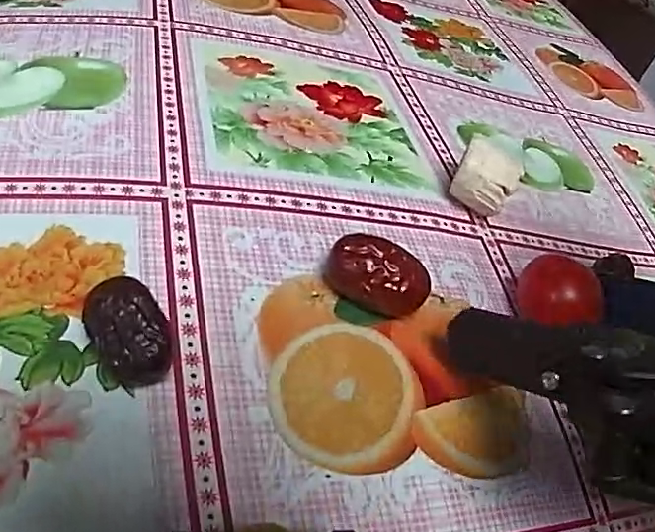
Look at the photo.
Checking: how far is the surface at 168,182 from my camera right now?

~7.6 inches

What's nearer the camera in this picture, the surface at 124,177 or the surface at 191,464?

the surface at 191,464

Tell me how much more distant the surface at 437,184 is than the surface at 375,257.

~2.9 inches

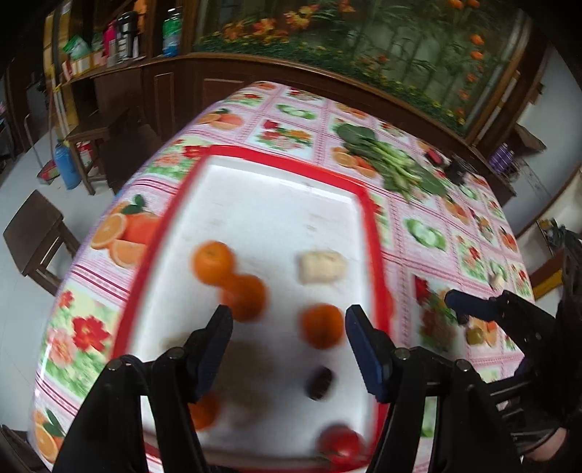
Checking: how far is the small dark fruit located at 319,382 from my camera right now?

~5.7 inches

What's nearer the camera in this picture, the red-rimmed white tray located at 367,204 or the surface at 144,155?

the red-rimmed white tray located at 367,204

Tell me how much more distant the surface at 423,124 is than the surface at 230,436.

~33.8 inches

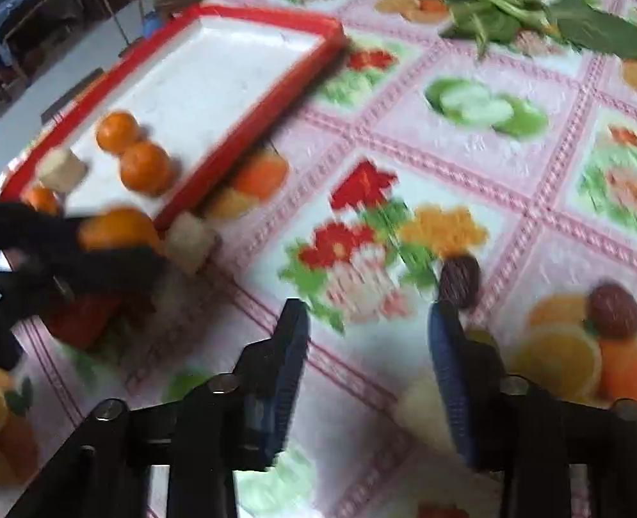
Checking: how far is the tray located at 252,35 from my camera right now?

~13.0 inches

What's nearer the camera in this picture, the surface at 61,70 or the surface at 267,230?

the surface at 267,230

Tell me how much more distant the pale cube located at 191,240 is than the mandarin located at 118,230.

~2.7 inches

